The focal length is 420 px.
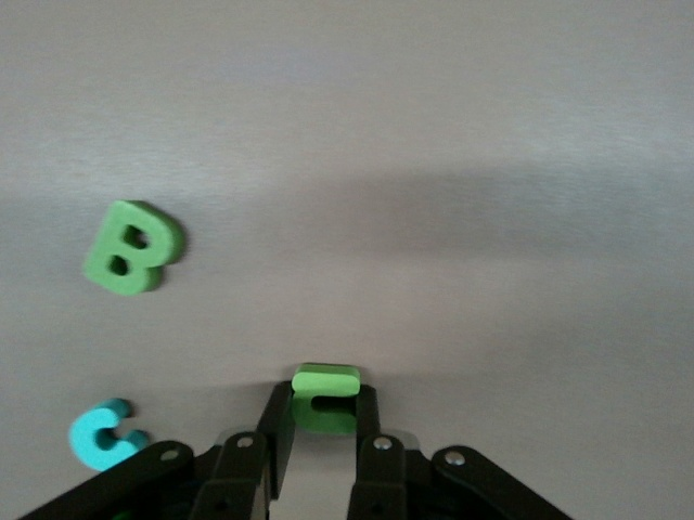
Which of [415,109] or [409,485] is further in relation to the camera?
[415,109]

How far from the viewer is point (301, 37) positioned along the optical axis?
5.51 inches

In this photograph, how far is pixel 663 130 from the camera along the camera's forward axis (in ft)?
0.469

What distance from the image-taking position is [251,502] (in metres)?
0.090

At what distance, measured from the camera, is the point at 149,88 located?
0.143 meters

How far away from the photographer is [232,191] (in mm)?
147

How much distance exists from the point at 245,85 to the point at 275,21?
23 mm

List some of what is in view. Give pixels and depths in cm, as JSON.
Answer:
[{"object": "green letter", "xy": [325, 391], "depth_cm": 14.8}]

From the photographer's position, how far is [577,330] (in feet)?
0.502

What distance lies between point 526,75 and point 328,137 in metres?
0.070

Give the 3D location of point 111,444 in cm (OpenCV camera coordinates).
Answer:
(-9.0, 6.8, 15.7)

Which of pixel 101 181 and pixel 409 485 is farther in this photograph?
pixel 101 181

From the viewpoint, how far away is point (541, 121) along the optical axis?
14.3 centimetres

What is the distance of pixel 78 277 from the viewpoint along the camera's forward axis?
0.153m

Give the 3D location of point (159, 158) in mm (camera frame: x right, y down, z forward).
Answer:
(-67, -37, 146)

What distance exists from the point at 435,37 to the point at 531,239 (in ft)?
0.252

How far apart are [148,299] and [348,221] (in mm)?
79

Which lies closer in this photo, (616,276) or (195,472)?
(195,472)
